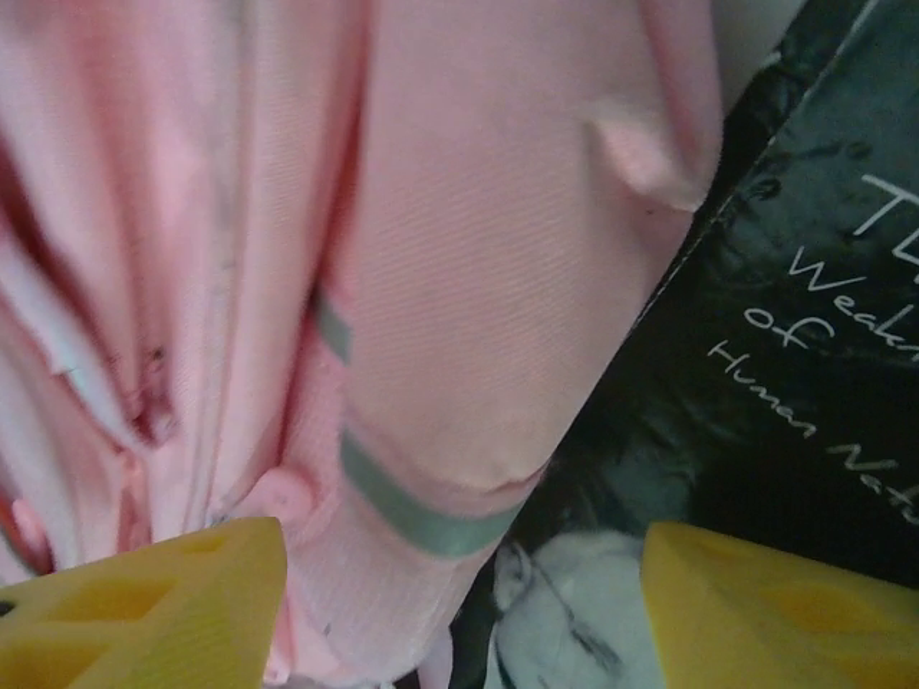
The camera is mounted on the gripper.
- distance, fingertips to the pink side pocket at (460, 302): 4.4 centimeters
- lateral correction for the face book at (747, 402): Right
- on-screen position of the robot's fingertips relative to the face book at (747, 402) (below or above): Below
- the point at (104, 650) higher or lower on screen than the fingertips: Lower
